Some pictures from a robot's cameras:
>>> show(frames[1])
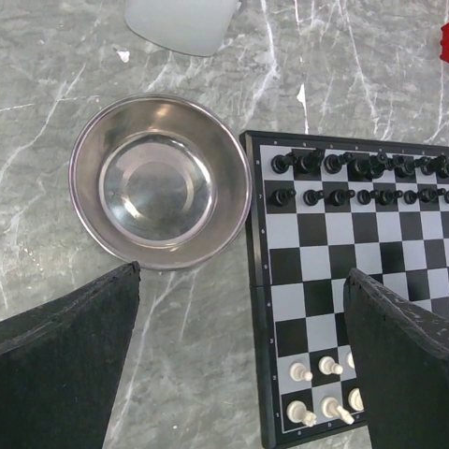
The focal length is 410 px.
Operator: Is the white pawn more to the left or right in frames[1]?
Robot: Right.
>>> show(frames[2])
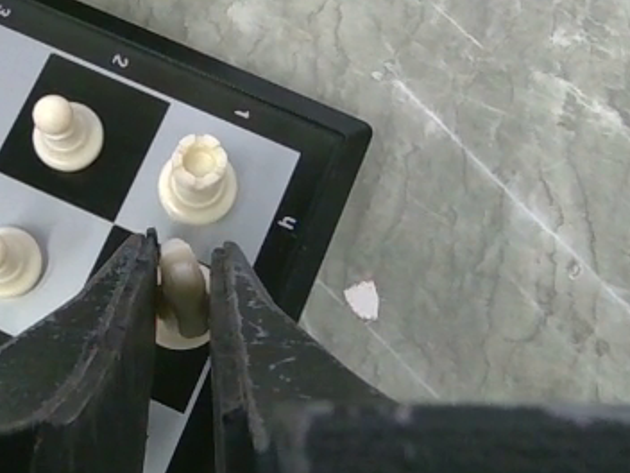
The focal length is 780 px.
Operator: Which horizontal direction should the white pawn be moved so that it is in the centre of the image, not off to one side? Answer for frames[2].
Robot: Right.
